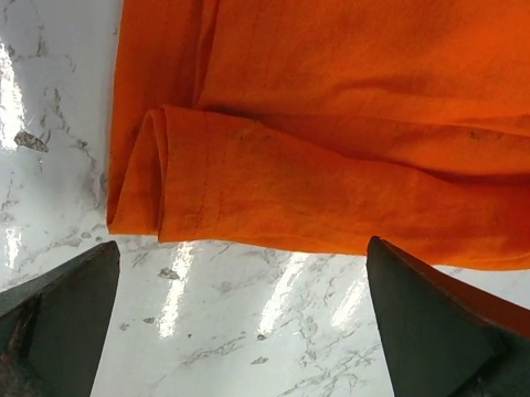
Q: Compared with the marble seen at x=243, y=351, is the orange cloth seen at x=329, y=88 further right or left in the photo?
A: right
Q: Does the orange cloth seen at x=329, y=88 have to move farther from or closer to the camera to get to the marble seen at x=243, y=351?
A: farther
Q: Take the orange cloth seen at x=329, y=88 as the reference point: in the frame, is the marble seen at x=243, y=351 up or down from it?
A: down
